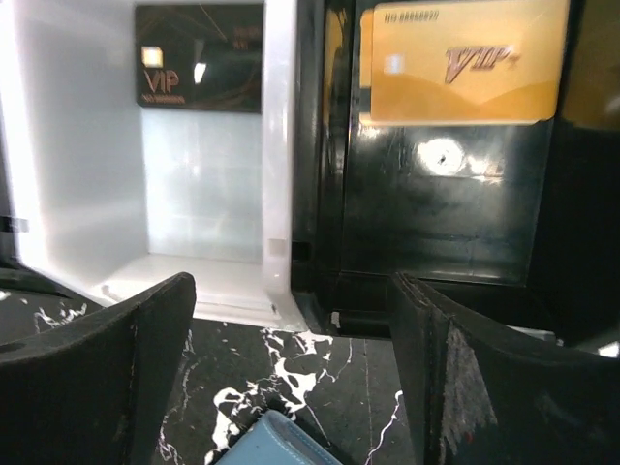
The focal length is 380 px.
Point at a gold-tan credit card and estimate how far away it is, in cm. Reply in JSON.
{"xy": [459, 62], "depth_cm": 17.8}
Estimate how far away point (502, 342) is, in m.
0.075
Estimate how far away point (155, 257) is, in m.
0.230
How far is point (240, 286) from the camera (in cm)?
20.1
